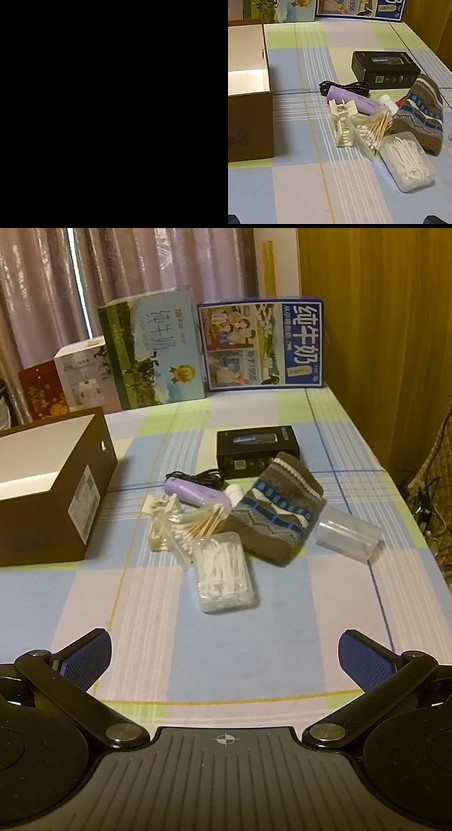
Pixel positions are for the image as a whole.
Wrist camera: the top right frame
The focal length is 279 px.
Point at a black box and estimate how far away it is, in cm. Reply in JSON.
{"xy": [385, 70], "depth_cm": 52.4}
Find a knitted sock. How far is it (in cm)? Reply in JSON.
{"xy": [421, 117], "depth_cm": 45.8}
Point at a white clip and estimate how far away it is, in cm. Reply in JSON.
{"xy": [343, 124], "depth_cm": 42.3}
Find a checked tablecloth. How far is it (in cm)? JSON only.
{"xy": [301, 197], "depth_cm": 36.2}
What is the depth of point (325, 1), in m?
0.734
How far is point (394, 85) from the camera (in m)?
0.553
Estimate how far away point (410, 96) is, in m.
0.465
